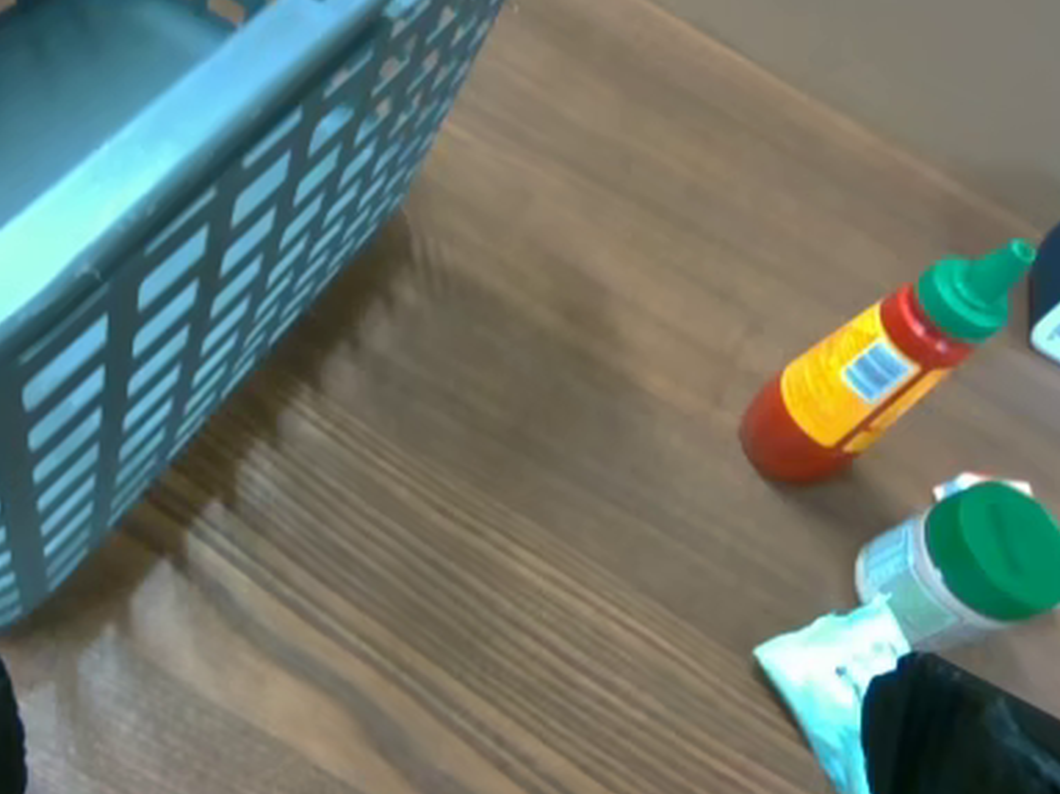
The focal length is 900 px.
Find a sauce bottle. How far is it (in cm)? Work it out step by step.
Location: (862, 377)
Edge pixels: (760, 466), (1016, 238)
Span in pixels = √((1016 − 760)² + (466 − 238)²) = 343 px
True span ≈ 17.6 cm
Depth = focal length × true span ÷ span in pixels = 900 × 17.6 ÷ 343 = 46.2 cm
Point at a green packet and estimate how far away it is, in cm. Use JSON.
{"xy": [820, 659], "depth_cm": 43.3}
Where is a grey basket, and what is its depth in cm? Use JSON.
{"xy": [1, 128], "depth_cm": 45.4}
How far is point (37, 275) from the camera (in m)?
0.124
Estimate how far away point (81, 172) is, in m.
0.136
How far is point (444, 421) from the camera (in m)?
0.471
